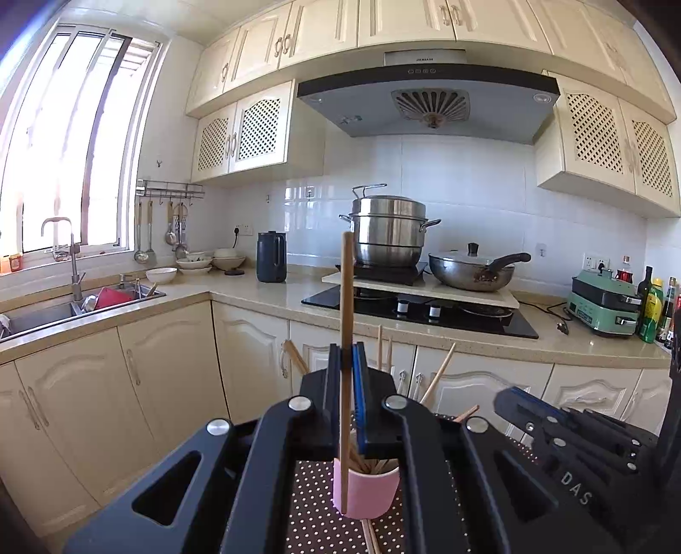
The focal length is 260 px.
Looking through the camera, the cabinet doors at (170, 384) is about 80.8 centimetres away.
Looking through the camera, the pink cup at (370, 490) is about 21.9 centimetres away.
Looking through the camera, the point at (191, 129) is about 121.8 centimetres away.
